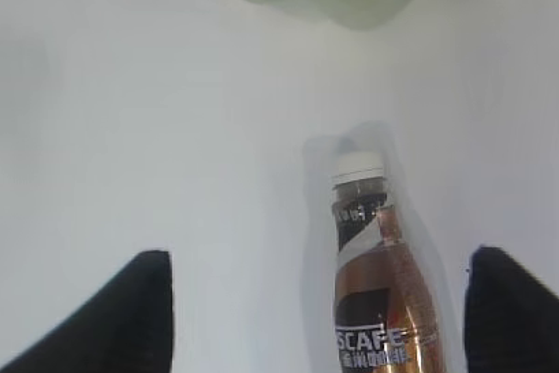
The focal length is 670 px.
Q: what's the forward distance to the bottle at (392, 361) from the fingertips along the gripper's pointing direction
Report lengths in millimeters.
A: 186
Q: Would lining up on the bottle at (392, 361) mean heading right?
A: yes
